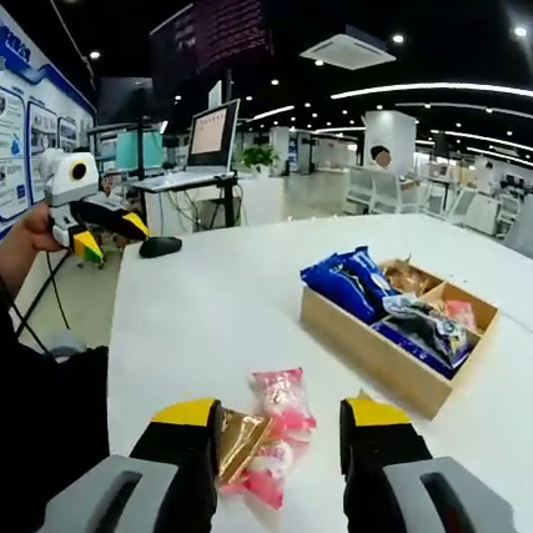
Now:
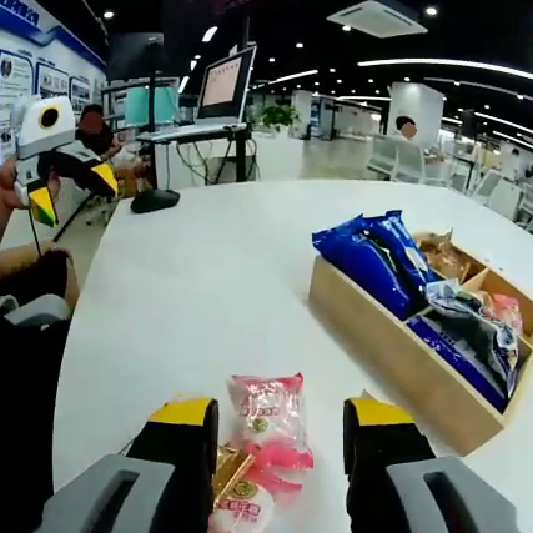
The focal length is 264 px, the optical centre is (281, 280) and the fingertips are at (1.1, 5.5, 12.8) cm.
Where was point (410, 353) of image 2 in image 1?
[377, 348]
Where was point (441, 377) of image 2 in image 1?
[401, 361]
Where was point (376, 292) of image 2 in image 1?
[350, 308]
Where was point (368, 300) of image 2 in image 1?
[345, 314]
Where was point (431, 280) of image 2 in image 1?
[391, 295]
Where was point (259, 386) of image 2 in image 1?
[271, 377]
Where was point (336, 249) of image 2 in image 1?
[318, 280]
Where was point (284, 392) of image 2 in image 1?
[290, 379]
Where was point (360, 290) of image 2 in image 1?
[338, 308]
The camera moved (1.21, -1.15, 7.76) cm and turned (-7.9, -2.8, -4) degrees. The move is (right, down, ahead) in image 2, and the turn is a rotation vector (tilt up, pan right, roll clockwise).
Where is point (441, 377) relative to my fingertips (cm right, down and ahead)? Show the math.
Same point in image 1: (401, 361)
Lens distortion: too large to triangulate
Estimated depth ≈ 13.5 cm
Right of the camera ≈ 10.0 cm
Down from the camera ≈ 6.1 cm
From the fingertips = (right, down, depth) - fingertips = (10.0, 6.1, 13.5) - (1.1, 5.5, 12.8) = (8.9, 0.6, 0.7) cm
Would closing now pinch that exact spot? no
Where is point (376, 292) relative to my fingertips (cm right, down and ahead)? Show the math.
Same point in image 1: (350, 308)
Lens distortion: small
Corrected for the turn = (350, 308) rotated by (7.9, 2.8, 4) degrees = (363, 277)
Parallax in y = 277 - 292 = -15 px
Pixels from centre = 277 - 280 = -3 px
Depth = (focal length * move down - pixels from centre * move ahead) / parallax = (264 * (-1.15) - (-3) * 7.76) / (-15) = (-303.6 - (-23.28)) / (-15) = -280.32 / (-15) = 18.7 cm
Right of the camera ≈ 7.1 cm
Down from the camera ≈ 0.9 cm
From the fingertips = (right, down, depth) - fingertips = (7.1, 0.9, 18.7) - (1.1, 5.5, 12.8) = (6.0, -4.6, 5.9) cm
Would closing now pinch that exact spot? no
